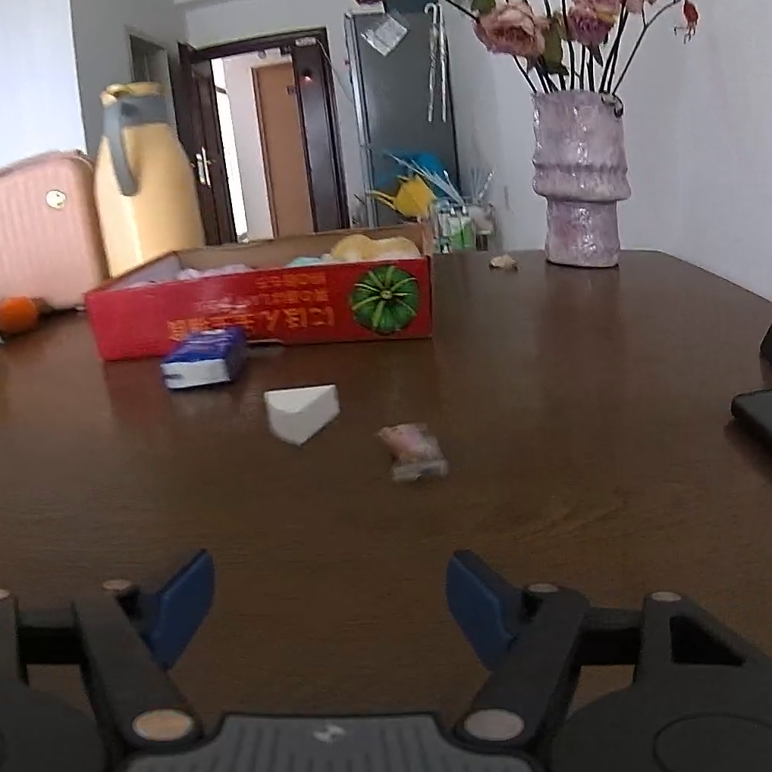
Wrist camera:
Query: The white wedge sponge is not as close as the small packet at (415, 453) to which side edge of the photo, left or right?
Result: right
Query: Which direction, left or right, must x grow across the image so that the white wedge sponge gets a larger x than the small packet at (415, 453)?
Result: left
